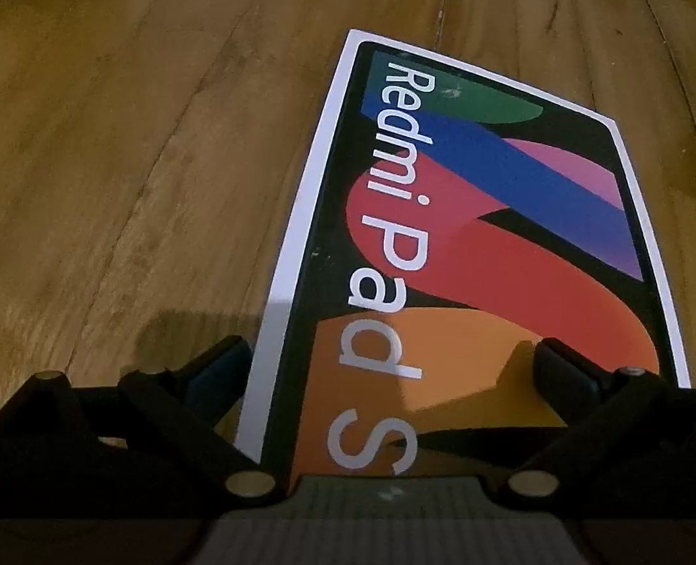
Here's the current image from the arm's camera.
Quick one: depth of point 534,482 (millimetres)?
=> 61 mm.
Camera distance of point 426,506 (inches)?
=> 2.4 in.
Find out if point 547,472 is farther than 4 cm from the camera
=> Yep.
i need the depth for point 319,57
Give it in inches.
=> 9.5 in.
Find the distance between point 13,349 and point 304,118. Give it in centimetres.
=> 16.9 cm.
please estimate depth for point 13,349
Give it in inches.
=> 6.2 in.
